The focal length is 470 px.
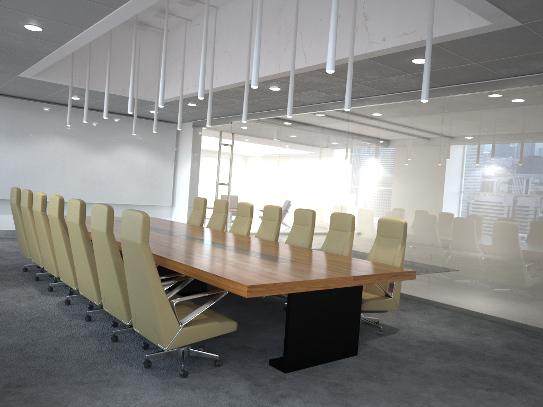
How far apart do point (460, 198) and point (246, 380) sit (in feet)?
15.5

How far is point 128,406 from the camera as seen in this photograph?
3437mm

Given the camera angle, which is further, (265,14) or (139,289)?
(265,14)

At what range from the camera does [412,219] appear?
788 cm

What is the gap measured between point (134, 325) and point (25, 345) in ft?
3.73

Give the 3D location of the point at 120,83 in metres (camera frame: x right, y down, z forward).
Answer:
(-3.23, -2.56, 10.06)

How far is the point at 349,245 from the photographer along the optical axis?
657cm

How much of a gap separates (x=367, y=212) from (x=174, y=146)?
24.8ft

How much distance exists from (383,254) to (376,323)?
0.90m

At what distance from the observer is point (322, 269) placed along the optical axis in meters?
4.74

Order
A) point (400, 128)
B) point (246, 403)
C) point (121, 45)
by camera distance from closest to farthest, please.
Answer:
point (246, 403) → point (400, 128) → point (121, 45)

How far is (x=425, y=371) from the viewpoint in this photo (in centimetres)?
459

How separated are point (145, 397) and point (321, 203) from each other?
6435 millimetres

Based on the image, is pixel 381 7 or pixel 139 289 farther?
pixel 381 7

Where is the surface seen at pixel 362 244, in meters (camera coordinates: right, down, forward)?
(1.69, 0.76, 8.68)

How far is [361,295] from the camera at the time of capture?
488 centimetres

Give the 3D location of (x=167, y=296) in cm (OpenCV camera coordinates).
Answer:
(-100, 89, 452)

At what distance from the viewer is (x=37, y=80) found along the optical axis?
9328 mm

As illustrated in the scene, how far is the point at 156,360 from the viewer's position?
4.38 metres

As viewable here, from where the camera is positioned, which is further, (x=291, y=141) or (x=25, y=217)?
(x=291, y=141)

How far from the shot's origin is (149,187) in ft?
45.3

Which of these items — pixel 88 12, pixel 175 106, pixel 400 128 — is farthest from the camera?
pixel 175 106

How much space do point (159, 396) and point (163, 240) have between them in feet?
9.03
